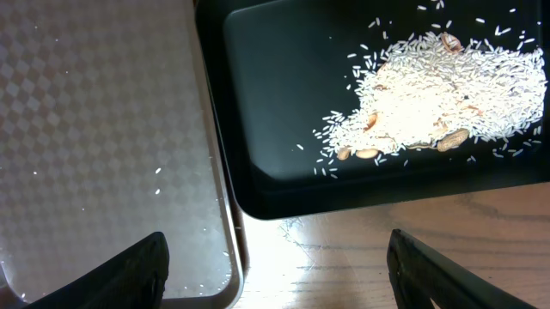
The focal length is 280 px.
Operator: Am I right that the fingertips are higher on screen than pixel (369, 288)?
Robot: Yes.
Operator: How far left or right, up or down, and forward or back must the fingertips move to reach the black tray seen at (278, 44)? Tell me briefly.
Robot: Roughly 0.00 m right, 0.06 m up and 0.18 m forward.
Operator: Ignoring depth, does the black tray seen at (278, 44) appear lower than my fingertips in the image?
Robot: No.
